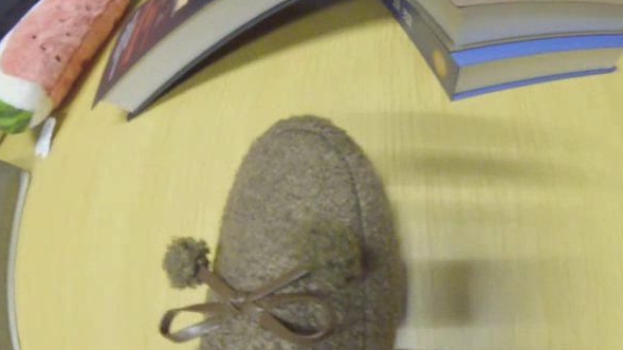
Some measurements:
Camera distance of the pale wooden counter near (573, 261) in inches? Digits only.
5.4
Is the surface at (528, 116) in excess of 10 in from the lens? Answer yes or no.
no
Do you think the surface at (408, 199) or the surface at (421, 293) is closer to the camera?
surface at (421, 293)
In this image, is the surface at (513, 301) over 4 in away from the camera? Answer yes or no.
yes
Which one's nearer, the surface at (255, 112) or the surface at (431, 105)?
surface at (431, 105)
